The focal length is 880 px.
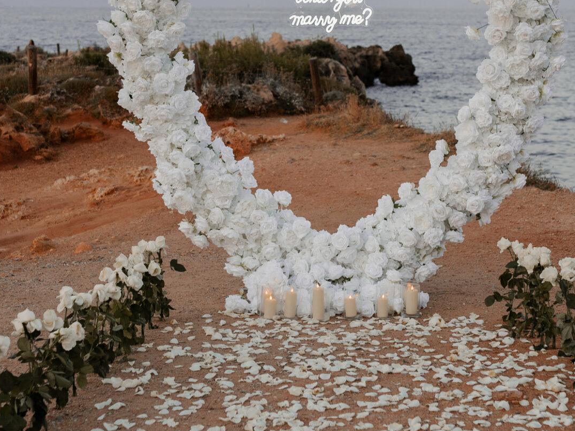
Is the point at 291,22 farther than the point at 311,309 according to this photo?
Yes

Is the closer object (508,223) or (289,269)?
(289,269)

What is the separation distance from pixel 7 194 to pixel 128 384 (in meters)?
8.04

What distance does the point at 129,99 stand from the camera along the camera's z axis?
6.06 meters

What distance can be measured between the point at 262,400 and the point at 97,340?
101 centimetres

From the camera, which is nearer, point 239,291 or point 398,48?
point 239,291

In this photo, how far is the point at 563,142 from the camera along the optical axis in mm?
20824

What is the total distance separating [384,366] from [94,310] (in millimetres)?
1722

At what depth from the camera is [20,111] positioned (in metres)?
16.8

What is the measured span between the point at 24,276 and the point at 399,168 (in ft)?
19.5

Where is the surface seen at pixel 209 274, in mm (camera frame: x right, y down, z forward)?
(-673, 506, 7838)

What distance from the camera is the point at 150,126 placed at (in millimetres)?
6147

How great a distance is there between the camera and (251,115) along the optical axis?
62.0 ft

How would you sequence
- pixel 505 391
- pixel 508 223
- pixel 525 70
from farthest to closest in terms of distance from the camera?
pixel 508 223 > pixel 525 70 > pixel 505 391

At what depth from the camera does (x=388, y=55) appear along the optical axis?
38279 millimetres

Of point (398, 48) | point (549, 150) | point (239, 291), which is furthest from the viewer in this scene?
point (398, 48)

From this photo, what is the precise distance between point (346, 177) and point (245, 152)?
2444 millimetres

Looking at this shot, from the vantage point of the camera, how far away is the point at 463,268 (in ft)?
25.6

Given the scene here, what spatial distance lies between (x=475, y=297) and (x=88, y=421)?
132 inches

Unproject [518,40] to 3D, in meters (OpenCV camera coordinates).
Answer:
(1.59, -1.21, 5.94)

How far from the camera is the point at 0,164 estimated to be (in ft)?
47.0

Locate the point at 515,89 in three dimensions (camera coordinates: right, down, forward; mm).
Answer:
(1589, -879, 6045)

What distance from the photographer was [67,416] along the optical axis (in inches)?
183
